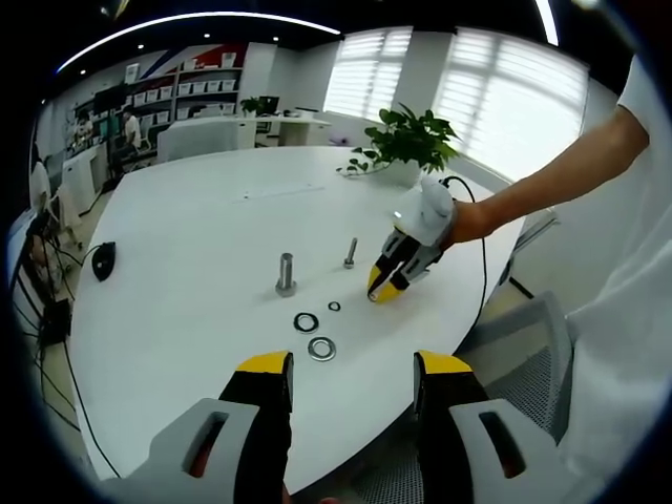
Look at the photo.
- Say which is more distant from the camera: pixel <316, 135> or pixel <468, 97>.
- Pixel <316, 135>
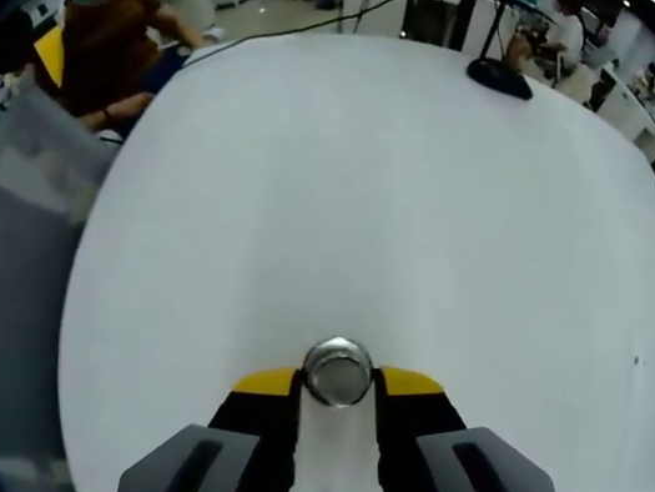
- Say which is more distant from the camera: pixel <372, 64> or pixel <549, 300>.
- Pixel <372, 64>
